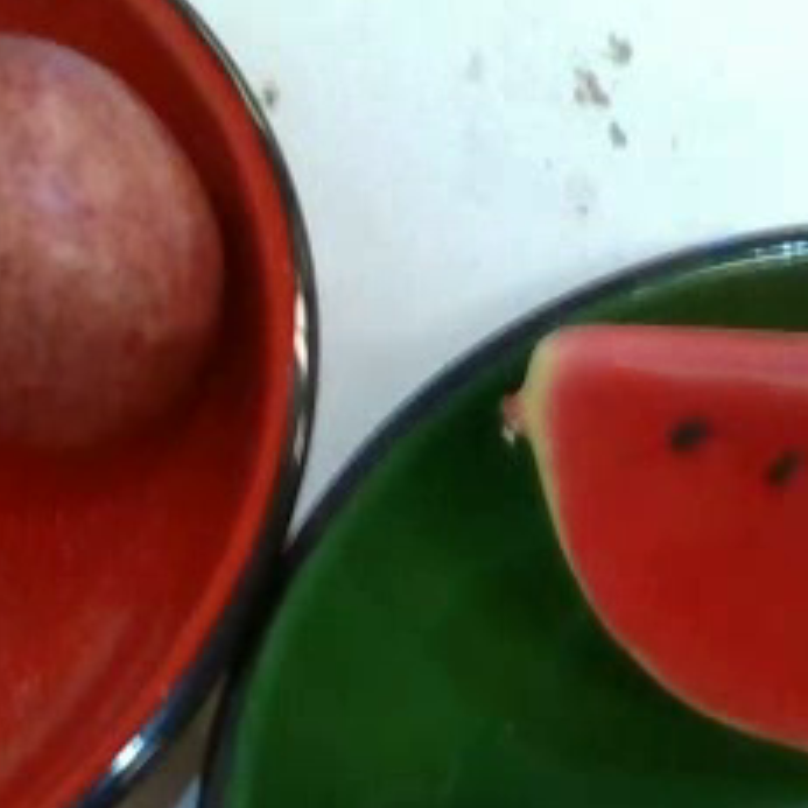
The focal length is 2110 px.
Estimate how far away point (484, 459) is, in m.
0.35
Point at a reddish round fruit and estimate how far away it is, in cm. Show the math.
Pixel: (36, 229)
Endpoints: (38, 40), (38, 442)
Size in pixels = 442 - 40 = 402 px
Actual size ≈ 6.5 cm
Distance = focal length * actual size / size in pixels = 2110 * 6.5 / 402 = 34.1 cm
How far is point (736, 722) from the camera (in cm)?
32.8
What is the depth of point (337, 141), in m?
0.41
